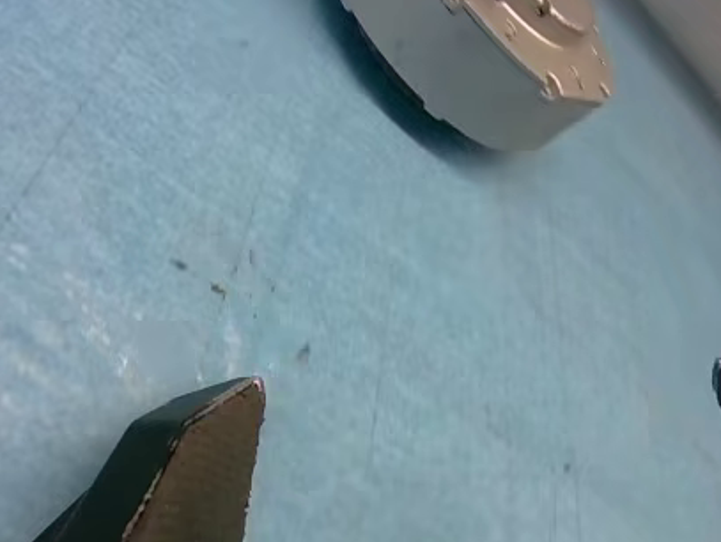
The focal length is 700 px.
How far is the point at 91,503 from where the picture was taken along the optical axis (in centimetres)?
7.2

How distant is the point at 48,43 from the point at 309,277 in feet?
0.20

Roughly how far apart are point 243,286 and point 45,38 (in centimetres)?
5.5

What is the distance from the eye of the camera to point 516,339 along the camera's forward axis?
0.605ft

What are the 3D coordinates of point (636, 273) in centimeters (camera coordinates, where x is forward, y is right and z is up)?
(26.0, 10.7, -0.1)

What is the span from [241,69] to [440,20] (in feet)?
0.17

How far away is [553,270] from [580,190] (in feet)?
0.18

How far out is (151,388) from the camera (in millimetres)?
108

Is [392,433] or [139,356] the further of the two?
[392,433]

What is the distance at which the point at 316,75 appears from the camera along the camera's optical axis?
0.17 metres

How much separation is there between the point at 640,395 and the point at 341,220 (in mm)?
128

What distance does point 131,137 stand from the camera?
126mm

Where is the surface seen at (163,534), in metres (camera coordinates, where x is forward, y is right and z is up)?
(0.072, -0.020, -0.027)

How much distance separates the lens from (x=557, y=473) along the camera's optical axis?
169 millimetres

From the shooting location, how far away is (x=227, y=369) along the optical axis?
11.7 cm

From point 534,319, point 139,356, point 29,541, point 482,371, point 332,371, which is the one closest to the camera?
point 29,541

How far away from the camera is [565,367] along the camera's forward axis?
196mm

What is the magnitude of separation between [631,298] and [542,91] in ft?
0.33

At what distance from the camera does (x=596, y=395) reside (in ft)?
0.66

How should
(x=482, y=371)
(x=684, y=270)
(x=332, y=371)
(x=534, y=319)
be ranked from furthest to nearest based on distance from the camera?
(x=684, y=270)
(x=534, y=319)
(x=482, y=371)
(x=332, y=371)

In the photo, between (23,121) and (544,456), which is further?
(544,456)

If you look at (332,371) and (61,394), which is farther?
(332,371)

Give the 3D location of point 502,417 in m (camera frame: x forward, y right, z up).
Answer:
(0.164, 0.034, -0.035)
